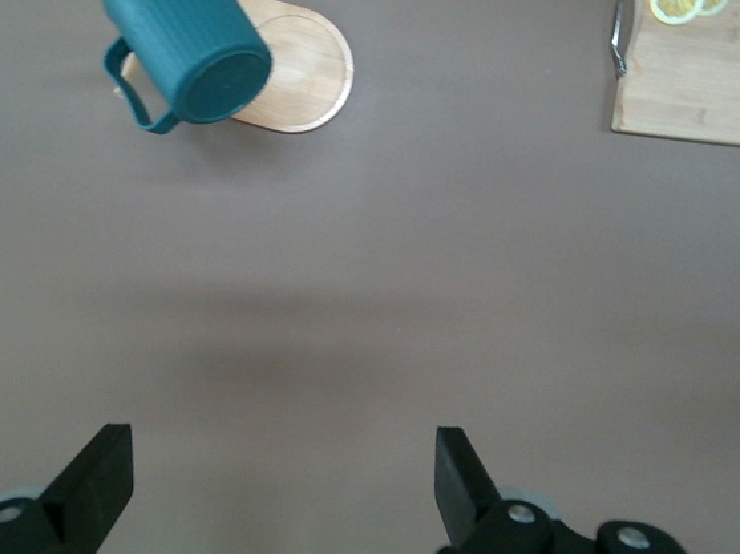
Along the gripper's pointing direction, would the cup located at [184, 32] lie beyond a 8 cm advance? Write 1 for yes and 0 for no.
1
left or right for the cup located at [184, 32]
Left.
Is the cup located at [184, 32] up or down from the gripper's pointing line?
Up.
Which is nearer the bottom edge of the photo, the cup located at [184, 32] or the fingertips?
The fingertips.
